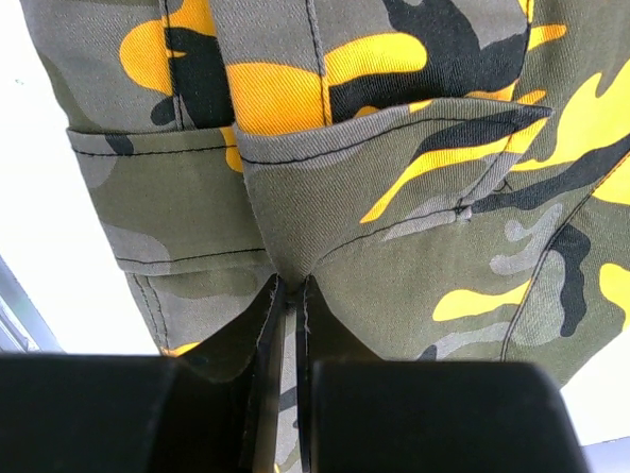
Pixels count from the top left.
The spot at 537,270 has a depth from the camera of 0.202 metres.
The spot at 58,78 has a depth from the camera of 0.138 metres.
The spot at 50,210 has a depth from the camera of 0.170 metres.
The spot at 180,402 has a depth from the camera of 0.032 metres.
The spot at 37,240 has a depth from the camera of 0.177 metres.
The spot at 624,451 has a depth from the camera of 0.406 metres.
